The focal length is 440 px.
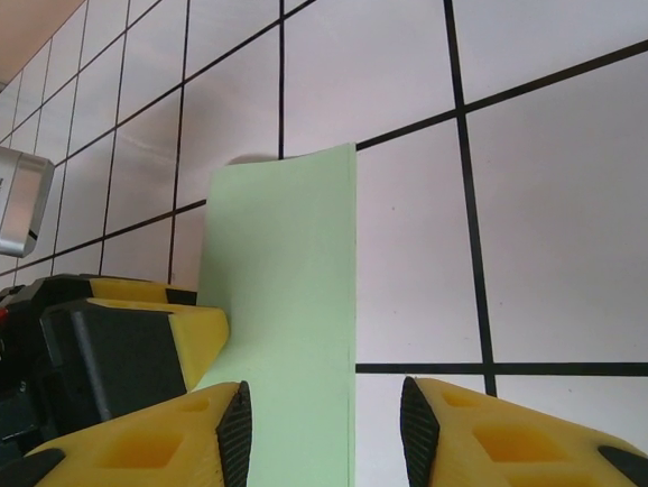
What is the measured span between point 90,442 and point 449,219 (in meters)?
0.142

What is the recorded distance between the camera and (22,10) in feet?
1.803

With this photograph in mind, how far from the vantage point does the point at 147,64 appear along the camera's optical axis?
1.194 feet

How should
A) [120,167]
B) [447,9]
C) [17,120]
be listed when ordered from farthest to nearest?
1. [17,120]
2. [120,167]
3. [447,9]

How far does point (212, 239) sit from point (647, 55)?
0.717ft

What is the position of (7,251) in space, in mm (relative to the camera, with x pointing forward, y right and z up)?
(179, -130, -3)

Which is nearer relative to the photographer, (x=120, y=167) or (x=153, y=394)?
(x=153, y=394)

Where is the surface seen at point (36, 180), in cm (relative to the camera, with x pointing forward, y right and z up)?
(18.1, -12.0, 2.6)

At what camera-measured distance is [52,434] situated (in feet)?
0.559

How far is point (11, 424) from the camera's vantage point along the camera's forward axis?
0.159m

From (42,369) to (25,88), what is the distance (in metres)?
0.565

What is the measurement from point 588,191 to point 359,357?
0.106m

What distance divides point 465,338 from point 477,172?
0.206ft

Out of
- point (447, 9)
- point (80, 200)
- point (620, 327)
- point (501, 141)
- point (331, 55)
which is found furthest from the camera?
point (80, 200)

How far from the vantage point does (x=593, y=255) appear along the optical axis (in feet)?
0.463

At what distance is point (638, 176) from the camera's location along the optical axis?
0.137 meters

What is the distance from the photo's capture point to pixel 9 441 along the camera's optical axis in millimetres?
161

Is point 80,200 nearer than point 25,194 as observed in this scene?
No

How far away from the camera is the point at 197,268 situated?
0.883 feet

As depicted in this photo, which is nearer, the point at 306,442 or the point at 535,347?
the point at 535,347

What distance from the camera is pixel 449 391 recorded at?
82mm

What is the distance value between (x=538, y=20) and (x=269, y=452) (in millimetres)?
216

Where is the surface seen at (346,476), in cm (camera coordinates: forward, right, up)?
(18.1, 0.9, -9.5)
